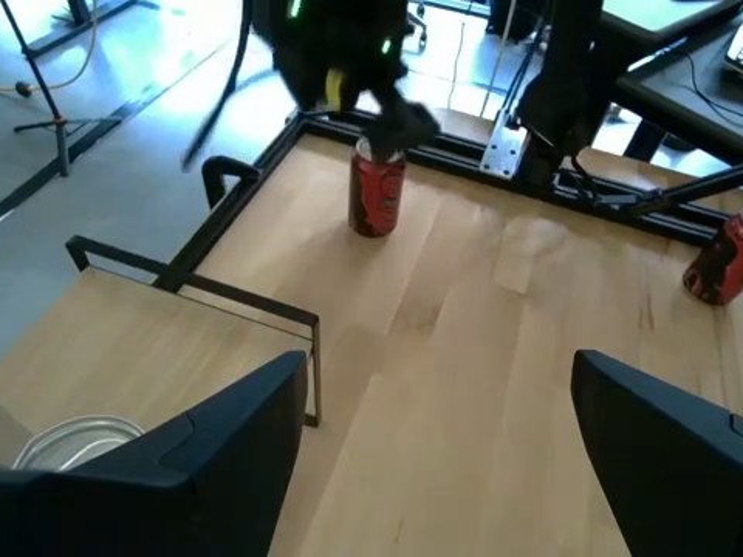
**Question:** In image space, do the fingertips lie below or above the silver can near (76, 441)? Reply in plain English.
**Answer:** The fingertips appear above the silver can near (76, 441) in the picture.

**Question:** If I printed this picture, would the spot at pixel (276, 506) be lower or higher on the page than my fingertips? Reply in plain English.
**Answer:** The spot at pixel (276, 506) is lower in the picture.

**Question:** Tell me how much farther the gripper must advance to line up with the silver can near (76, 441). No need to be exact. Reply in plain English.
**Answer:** To be level with the silver can near (76, 441), the gripper must still advance 6 cm.

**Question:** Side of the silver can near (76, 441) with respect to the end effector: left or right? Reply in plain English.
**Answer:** To reach the silver can near (76, 441), the hand has to go left.

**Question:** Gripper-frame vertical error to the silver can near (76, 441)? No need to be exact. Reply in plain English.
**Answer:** For the arm to point straight at the silver can near (76, 441), its up/down shift in the tool frame is 7 cm down.

